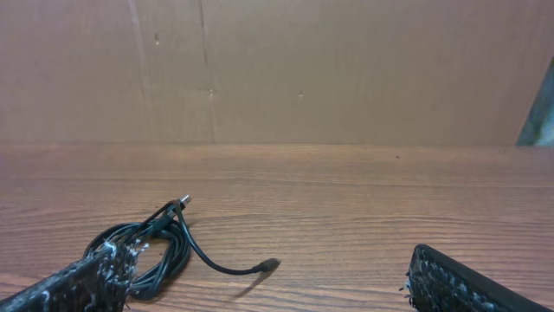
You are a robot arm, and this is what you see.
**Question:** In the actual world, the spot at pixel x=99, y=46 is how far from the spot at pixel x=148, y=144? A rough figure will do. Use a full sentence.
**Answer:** The actual distance between the spot at pixel x=99, y=46 and the spot at pixel x=148, y=144 is close to 0.22 m.

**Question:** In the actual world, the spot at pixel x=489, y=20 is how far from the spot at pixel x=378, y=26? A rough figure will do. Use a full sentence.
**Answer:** The actual distance between the spot at pixel x=489, y=20 and the spot at pixel x=378, y=26 is close to 0.20 m.

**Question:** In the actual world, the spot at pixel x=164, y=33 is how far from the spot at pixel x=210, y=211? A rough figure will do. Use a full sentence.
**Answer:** The actual distance between the spot at pixel x=164, y=33 and the spot at pixel x=210, y=211 is close to 0.37 m.

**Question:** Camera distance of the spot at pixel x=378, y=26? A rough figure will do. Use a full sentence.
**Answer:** The photo places the spot at pixel x=378, y=26 at a depth of 0.52 m.

